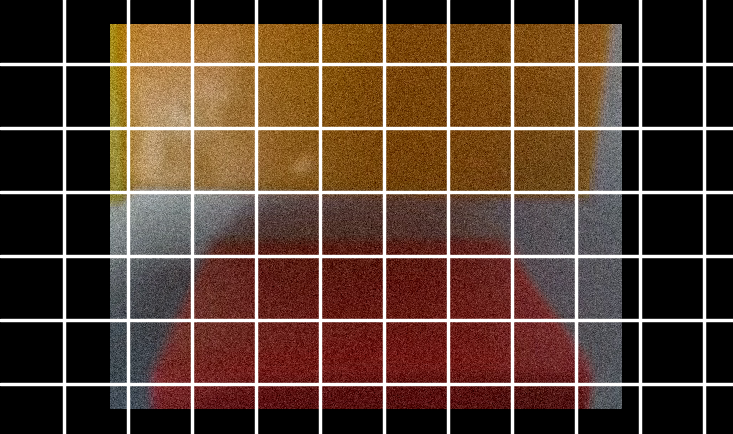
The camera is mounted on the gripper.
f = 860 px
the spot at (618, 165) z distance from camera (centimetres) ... 11
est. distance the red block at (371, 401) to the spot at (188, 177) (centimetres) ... 3
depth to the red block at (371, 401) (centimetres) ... 8
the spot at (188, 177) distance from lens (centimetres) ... 8
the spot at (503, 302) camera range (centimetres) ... 10
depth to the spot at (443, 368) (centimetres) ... 8
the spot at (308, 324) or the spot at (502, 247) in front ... spot at (308, 324)
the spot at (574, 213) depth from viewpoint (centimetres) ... 11
